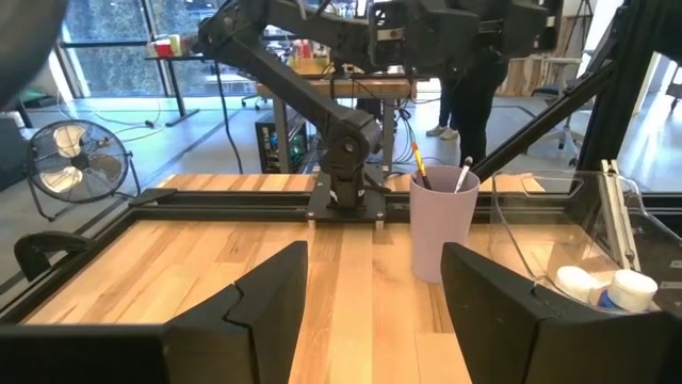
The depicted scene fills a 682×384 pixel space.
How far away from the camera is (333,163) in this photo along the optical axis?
510mm

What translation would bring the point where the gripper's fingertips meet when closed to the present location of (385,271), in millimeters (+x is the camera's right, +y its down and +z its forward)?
(45, 81, 342)

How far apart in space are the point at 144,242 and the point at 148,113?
4518 millimetres

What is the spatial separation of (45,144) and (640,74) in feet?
9.70

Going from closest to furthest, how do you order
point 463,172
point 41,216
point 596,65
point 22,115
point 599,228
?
point 463,172 < point 596,65 < point 599,228 < point 41,216 < point 22,115

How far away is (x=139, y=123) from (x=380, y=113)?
3.36m

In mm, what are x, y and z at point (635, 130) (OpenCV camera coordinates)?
(2821, -622, 3292)

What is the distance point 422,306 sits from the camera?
0.39 meters

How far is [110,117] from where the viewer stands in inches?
164.59

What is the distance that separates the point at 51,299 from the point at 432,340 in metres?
0.46

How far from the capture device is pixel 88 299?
42.3 centimetres

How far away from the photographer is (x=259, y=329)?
6.3 cm

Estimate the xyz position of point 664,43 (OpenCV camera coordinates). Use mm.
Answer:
(377, -178, 401)

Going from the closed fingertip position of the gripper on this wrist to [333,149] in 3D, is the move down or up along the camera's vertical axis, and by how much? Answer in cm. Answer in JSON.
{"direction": "up", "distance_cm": 8.4}

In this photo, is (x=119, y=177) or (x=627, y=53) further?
(x=119, y=177)

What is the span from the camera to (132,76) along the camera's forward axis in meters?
4.40

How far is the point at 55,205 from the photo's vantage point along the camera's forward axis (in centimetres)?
245.2

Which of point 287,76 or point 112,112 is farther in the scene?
point 112,112

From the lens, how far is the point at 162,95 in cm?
445.7

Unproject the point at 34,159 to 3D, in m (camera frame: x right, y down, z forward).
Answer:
(-2.006, -0.232, 2.218)

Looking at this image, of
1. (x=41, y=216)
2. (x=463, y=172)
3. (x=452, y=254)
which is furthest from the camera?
(x=41, y=216)

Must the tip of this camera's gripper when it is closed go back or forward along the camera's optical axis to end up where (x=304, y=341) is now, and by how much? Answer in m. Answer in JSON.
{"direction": "forward", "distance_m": 0.247}

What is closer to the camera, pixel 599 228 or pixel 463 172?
pixel 463 172

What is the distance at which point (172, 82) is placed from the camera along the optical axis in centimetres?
431.9

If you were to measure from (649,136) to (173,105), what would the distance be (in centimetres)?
523.9

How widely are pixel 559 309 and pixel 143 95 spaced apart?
532.0cm

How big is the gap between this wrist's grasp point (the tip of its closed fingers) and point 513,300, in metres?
0.05
